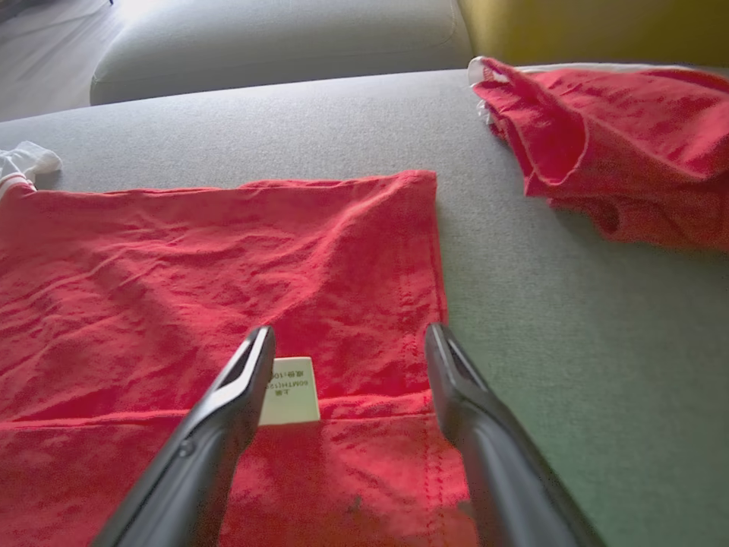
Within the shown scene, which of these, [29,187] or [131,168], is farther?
[131,168]

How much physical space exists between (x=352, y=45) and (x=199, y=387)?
1.620 ft

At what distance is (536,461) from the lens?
6.4cm

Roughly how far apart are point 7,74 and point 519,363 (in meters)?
2.256

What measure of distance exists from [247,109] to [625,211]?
0.953ft

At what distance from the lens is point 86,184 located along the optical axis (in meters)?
0.271

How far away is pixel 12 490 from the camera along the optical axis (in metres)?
0.140

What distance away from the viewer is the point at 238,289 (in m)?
0.195

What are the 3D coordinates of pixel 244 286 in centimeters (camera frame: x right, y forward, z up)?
(-6.4, 19.5, -0.7)

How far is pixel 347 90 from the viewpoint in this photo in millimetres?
339

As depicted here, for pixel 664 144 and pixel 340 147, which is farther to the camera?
pixel 340 147

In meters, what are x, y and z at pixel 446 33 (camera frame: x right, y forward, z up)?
(0.108, 0.522, 0.317)

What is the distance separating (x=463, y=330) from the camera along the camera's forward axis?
0.179 meters

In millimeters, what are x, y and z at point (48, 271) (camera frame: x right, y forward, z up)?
(-189, 211, 2)

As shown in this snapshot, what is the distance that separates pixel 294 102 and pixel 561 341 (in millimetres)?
280

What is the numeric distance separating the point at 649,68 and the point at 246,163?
0.861 ft

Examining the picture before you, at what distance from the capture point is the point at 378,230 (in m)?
0.202

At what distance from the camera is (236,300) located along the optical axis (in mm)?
191

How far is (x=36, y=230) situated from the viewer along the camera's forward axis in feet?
0.753

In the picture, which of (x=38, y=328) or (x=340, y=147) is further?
(x=340, y=147)

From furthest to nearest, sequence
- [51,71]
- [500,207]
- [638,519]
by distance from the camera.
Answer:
1. [51,71]
2. [500,207]
3. [638,519]

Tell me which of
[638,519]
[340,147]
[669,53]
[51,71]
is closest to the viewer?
[638,519]

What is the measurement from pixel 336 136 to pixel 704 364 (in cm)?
25.1
